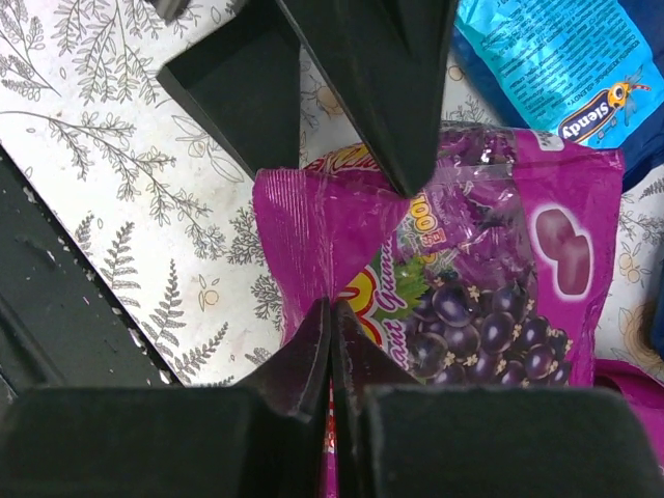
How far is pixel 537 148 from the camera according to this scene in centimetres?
14.7

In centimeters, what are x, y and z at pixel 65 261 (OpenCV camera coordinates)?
(-13.4, 0.7, 22.6)

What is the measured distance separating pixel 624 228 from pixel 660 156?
4.5 centimetres

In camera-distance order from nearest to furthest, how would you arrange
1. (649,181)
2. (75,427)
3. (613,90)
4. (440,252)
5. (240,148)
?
(75,427), (440,252), (240,148), (613,90), (649,181)

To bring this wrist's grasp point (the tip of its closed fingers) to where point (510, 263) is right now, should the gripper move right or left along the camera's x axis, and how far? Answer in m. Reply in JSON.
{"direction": "right", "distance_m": 0.058}

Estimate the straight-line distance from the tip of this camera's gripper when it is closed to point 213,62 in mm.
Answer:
119

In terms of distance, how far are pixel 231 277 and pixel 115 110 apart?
0.105 meters

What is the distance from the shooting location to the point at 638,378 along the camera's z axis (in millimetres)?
219

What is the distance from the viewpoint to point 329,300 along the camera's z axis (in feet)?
0.463

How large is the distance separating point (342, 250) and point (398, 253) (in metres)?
0.018

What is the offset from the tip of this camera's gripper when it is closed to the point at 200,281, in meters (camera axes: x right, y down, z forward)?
(-0.068, -0.003, 0.085)

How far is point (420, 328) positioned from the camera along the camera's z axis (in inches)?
5.63

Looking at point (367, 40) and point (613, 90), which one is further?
point (613, 90)

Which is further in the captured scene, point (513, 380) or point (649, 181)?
point (649, 181)

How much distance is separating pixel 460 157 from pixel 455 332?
0.056 metres

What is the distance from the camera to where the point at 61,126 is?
0.229m

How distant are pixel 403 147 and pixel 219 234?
14.0cm

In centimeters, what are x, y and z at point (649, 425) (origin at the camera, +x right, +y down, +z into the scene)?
(14.4, 8.0, 20.0)

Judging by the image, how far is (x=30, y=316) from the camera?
222 millimetres

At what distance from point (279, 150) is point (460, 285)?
0.347 feet

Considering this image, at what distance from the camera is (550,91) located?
0.227m

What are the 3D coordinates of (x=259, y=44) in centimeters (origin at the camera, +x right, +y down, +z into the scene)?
(-3.2, -9.1, 19.9)

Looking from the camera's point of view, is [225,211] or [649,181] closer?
[225,211]

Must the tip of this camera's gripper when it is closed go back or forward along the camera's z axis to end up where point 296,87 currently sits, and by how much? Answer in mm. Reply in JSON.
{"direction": "forward", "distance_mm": 59}

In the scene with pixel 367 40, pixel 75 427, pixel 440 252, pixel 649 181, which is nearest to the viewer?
pixel 75 427

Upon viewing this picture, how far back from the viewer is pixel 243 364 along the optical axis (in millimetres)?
235

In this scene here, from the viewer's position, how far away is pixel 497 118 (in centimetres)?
25.9
